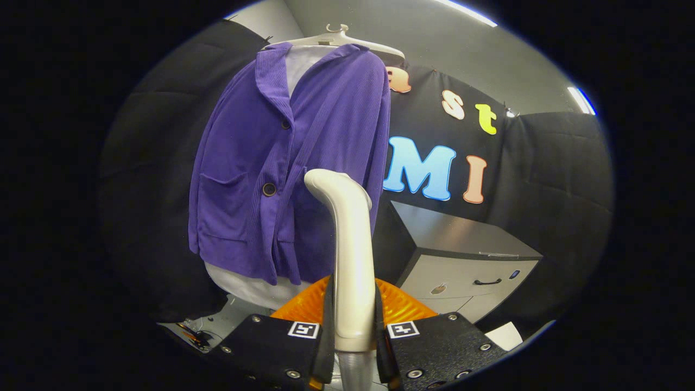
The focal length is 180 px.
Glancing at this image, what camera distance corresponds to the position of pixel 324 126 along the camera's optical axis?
10.26 inches

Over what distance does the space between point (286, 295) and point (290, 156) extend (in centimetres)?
31.1

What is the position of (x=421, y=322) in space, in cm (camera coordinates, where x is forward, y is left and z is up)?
(6.2, -3.3, -6.6)

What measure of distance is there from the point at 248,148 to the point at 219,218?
0.530ft

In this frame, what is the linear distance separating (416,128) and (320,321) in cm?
92.4

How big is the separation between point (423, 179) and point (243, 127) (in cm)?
77.3

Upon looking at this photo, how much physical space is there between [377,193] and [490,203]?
3.023 feet

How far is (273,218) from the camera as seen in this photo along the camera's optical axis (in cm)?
24.5

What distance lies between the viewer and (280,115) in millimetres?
234

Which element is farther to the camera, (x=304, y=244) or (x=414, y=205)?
(x=414, y=205)

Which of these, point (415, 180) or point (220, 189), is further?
point (415, 180)

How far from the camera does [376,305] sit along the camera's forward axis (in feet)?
0.312

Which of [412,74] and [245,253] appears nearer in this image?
[245,253]

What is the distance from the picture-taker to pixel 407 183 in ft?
2.643

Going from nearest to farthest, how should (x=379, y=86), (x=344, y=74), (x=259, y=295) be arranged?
(x=344, y=74)
(x=379, y=86)
(x=259, y=295)

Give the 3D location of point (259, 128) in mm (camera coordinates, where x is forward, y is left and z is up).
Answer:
(243, 156, 141)

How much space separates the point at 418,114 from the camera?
2.531 ft

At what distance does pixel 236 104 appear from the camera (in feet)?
0.754

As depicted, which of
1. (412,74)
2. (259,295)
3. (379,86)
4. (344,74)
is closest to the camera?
(344,74)

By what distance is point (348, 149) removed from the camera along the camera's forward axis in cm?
28.0

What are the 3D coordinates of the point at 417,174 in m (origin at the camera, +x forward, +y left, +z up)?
(0.802, -0.306, 0.153)

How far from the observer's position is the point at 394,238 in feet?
1.280

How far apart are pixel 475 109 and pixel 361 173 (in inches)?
43.02
